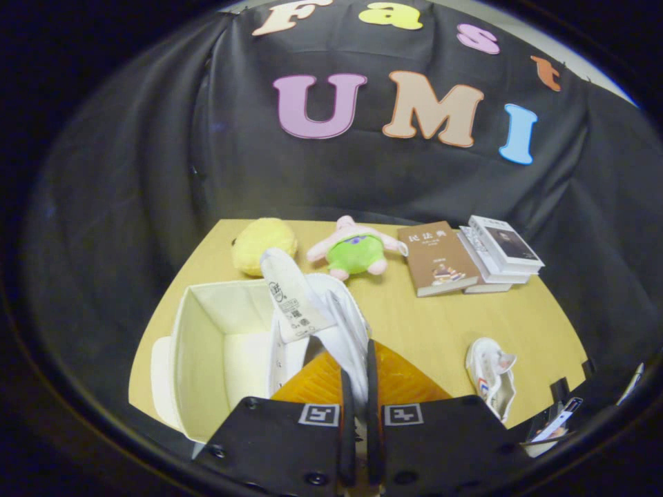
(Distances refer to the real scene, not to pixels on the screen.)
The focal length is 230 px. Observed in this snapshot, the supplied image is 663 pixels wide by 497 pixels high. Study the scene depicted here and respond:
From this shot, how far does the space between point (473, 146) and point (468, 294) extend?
636 mm

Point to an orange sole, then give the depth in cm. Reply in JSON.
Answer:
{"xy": [394, 379], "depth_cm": 8.4}

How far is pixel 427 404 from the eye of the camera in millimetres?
56

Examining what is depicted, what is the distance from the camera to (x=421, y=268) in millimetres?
530

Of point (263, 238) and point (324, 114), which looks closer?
point (263, 238)

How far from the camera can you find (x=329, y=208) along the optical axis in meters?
0.945

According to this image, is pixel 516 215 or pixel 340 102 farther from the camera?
pixel 516 215

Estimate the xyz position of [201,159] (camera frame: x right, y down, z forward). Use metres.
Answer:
(-0.574, -0.438, 0.782)

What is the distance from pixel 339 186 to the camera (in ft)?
2.856

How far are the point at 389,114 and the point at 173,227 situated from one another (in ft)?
3.206

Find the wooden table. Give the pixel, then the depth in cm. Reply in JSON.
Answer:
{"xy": [428, 324], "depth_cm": 43.1}

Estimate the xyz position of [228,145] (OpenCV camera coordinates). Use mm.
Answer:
(-429, -468, 754)

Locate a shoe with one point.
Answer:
(332,318)

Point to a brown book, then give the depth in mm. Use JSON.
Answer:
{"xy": [436, 258], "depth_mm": 545}

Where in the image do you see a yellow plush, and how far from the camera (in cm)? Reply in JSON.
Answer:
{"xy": [262, 243], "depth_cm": 53.1}

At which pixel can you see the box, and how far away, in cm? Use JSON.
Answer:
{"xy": [193, 359], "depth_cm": 24.8}

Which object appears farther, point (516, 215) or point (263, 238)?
point (516, 215)

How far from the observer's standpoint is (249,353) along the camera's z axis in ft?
1.171

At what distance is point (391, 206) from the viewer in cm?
90.2

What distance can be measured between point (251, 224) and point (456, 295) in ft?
1.909

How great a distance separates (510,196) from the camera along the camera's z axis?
2.417ft

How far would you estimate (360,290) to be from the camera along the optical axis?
1.688 feet

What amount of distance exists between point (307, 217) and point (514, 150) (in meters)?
0.957
